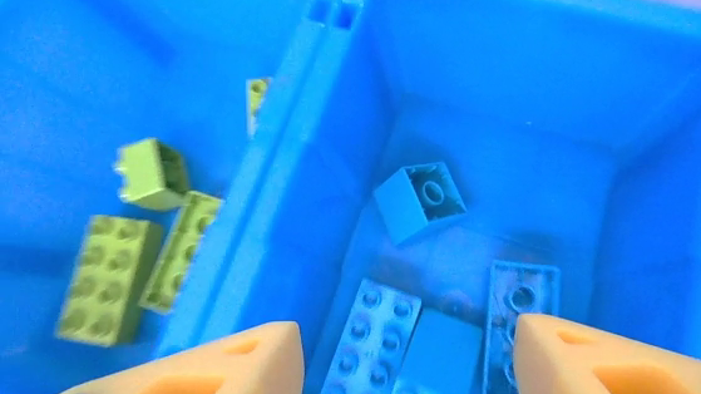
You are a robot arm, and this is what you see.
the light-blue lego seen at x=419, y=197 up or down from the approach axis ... down
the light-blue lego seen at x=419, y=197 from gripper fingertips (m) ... 0.160
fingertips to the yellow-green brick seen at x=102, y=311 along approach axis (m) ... 0.121
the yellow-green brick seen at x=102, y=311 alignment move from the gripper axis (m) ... left: 0.154, then down: 0.106
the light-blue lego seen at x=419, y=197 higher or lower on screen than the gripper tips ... higher
